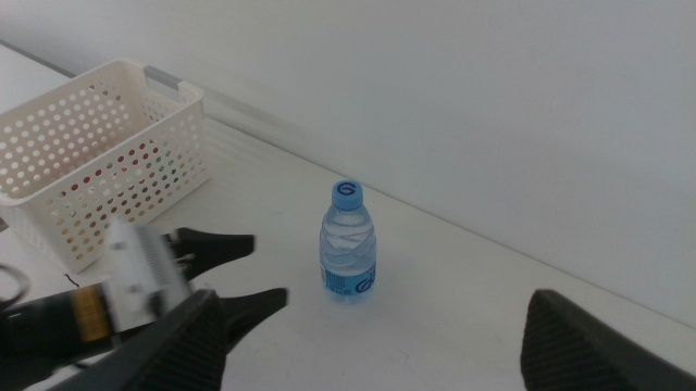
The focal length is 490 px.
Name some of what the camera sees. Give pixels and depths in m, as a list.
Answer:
- bottle [348, 249]: 0.514 m
- dustbin [98, 163]: 0.553 m

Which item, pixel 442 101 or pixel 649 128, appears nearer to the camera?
pixel 649 128

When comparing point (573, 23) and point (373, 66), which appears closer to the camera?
point (573, 23)

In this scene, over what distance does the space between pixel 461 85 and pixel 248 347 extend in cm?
37.1

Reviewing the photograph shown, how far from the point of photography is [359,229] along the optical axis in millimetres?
503

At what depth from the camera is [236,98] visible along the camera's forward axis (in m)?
0.789

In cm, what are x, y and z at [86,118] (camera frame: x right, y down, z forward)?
(-37.6, -10.9, 71.1)

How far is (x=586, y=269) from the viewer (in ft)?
1.998

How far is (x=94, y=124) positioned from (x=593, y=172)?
2.187ft

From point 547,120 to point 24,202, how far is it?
0.539m

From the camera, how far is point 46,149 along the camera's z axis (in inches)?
26.77

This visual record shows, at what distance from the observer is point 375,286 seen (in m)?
0.613

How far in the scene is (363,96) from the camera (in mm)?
631

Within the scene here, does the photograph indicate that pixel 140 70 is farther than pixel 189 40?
No

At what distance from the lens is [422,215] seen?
70.4 cm

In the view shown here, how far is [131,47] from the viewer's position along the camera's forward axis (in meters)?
0.867

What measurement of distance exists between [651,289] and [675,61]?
0.286 meters

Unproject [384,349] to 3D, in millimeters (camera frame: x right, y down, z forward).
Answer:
(41, 174, 554)
